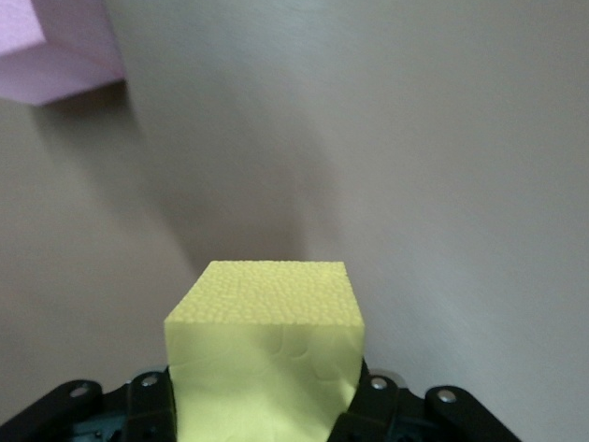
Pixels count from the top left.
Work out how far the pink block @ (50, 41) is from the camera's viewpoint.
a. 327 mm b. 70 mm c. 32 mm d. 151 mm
d.
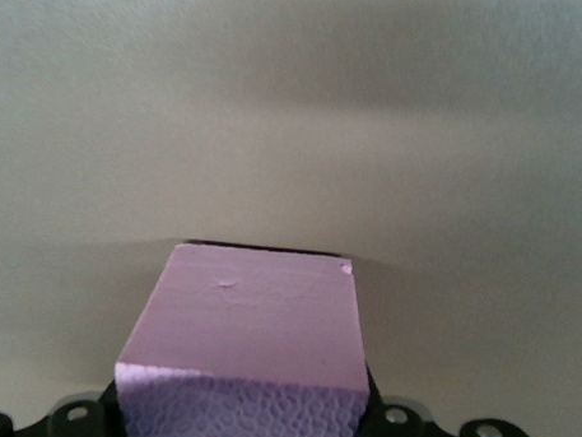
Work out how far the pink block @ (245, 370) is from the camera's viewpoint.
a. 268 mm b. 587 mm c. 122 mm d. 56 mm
c.
